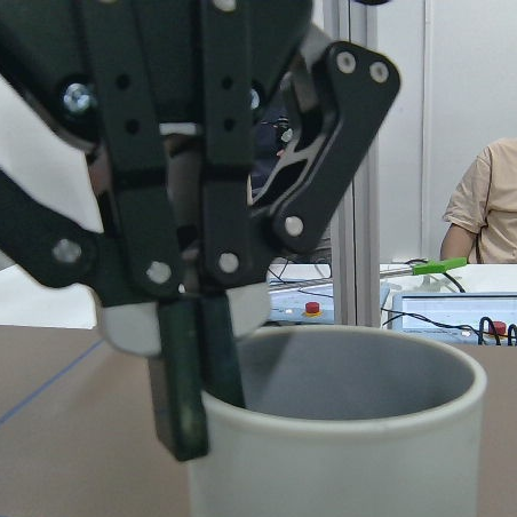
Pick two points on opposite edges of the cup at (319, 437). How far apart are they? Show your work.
Real size ≈ 6.7 cm
Endpoints: (209, 437), (479, 437)
Size in the image = 479 - 209 = 270 px
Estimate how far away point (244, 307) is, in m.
0.141
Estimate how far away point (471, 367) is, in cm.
15.1
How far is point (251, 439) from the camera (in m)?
0.121
